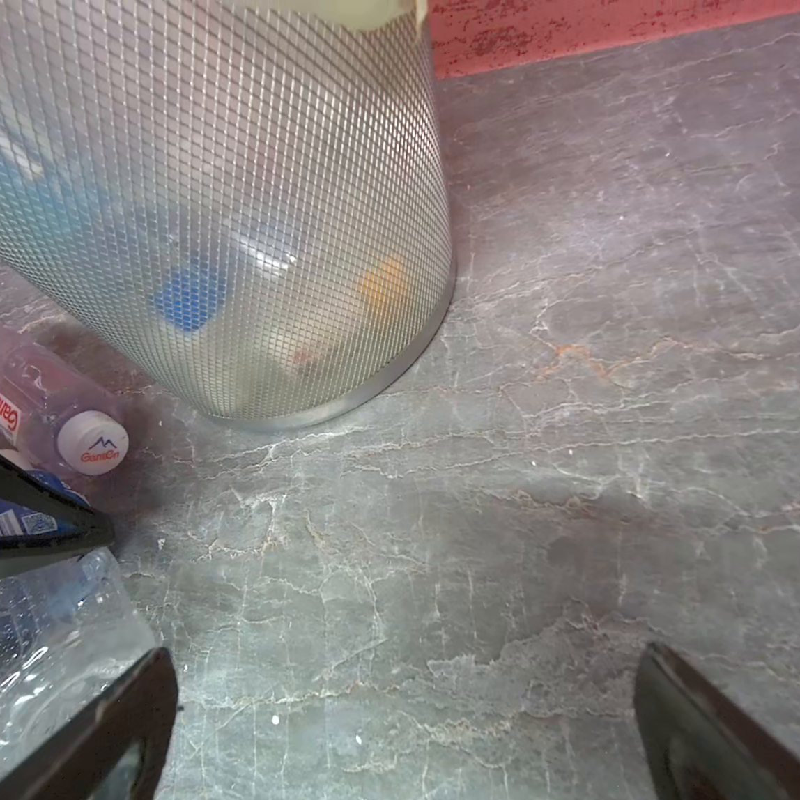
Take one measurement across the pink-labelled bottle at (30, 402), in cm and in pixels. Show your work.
Real size ~ 5.4 cm
Edge pixels: (5, 438), (61, 359)
Size in the image = sqrt((61 - 5)**2 + (438 - 359)**2) = 97 px
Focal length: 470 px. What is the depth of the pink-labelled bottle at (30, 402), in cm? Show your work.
Distance from the camera = focal length * real size / size in the image = 470 * 5.4 / 97 = 26.2 cm
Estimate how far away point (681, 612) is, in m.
0.186
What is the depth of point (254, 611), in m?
0.230
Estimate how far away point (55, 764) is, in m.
0.066
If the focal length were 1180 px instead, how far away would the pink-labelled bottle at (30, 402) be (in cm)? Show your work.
Distance from the camera = focal length * real size / size in the image = 1180 * 5.4 / 97 = 65.7 cm
